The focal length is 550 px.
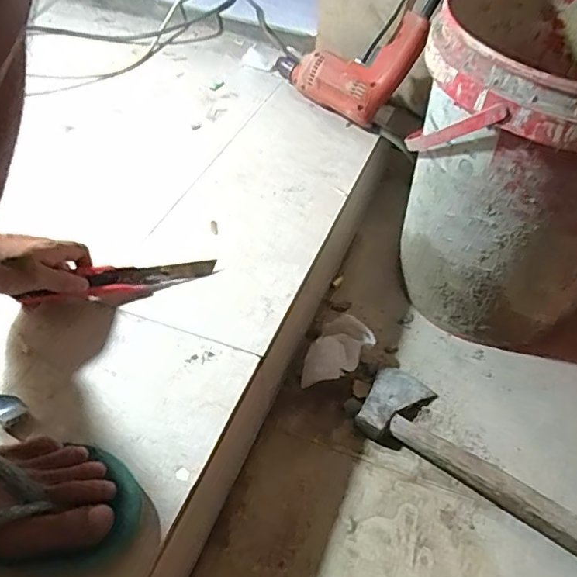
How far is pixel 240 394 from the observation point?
0.534 m

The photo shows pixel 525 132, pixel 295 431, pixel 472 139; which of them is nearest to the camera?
pixel 525 132

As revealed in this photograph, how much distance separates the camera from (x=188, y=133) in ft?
2.827

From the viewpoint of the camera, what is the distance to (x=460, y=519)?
57.6 cm

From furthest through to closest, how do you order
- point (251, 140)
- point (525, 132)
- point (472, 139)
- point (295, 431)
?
point (251, 140), point (295, 431), point (472, 139), point (525, 132)

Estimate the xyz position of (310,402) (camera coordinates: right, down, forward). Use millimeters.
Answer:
(28, 140, 673)

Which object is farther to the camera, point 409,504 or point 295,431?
point 295,431

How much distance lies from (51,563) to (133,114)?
67.3 centimetres

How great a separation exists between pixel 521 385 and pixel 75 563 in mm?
556

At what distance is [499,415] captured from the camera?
668 mm

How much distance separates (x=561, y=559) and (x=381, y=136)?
633mm

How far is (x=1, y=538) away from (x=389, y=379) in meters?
0.442

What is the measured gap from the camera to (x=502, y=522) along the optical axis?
0.579 metres

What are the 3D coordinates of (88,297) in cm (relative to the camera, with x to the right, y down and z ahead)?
(-21.2, 1.1, 61.0)

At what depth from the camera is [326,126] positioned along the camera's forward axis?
88.9 cm

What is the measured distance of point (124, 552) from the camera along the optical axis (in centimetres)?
41.8

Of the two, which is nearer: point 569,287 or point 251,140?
point 569,287

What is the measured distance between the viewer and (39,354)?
0.556m

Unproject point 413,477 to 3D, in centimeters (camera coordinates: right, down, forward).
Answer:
(14.3, 21.5, 60.9)

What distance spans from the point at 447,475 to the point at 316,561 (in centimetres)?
17.8

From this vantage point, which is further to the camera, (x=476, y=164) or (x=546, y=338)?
(x=546, y=338)

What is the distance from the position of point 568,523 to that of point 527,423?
0.134 meters

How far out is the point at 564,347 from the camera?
0.912 meters
